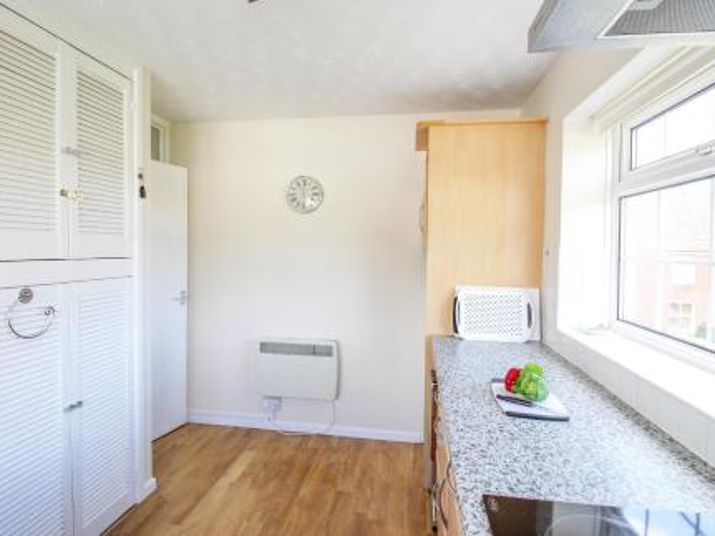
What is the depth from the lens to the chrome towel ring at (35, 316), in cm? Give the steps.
Opposite edges: (46, 303), (19, 339)
True size parallel to the image plane ≈ 16.5 cm
Size in the image = √((46 − 19)² + (339 − 303)²) = 45 px
Focal length ≈ 370 px
Depth = focal length × true size / size in the image = 370 × 16.5 / 45 = 135.7 cm
